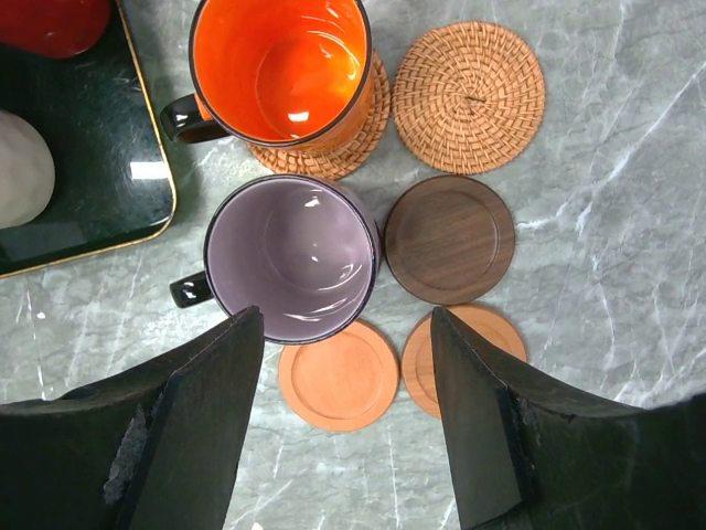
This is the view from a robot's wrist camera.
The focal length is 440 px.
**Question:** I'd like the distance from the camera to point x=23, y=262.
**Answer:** About 33.0 centimeters.

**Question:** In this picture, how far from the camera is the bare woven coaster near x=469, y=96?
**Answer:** About 28.3 centimeters.

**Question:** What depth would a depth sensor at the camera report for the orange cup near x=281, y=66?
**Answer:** About 28.0 centimeters.

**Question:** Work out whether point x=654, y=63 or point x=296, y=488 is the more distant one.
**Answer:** Point x=296, y=488.

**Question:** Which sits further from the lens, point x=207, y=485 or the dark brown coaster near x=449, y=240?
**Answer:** The dark brown coaster near x=449, y=240.

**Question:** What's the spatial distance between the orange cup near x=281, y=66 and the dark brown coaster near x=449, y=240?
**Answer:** About 15.9 centimeters.

